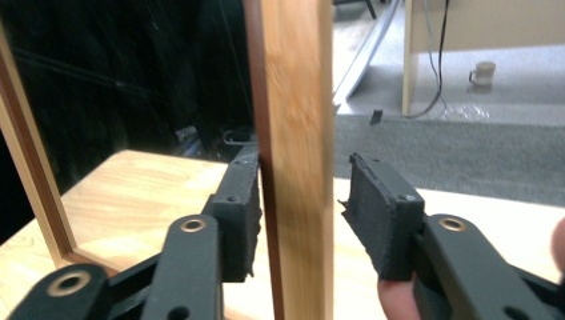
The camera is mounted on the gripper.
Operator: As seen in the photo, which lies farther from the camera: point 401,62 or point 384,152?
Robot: Seen from the camera, of point 401,62 and point 384,152 the further one is point 401,62.
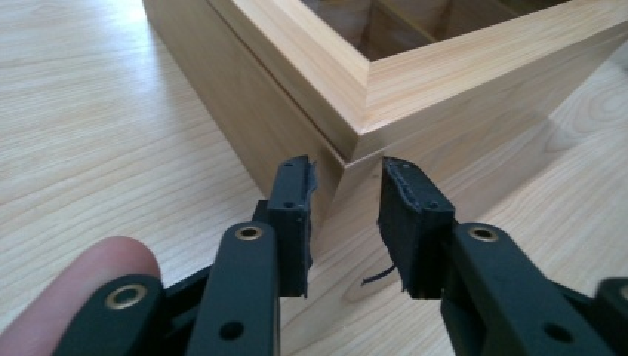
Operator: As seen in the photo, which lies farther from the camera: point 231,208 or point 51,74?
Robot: Seen from the camera, of point 231,208 and point 51,74 the further one is point 51,74.
